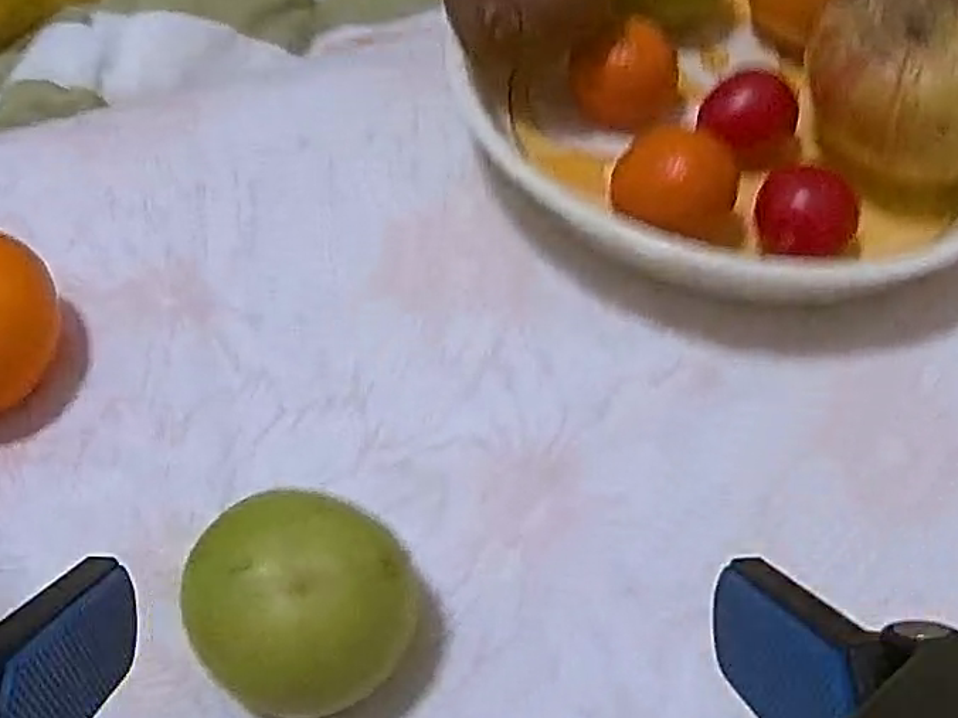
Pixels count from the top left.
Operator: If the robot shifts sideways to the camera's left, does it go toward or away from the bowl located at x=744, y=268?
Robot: away from
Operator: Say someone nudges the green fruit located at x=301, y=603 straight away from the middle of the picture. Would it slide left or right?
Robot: left
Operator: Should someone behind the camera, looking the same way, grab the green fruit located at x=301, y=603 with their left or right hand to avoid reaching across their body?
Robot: left
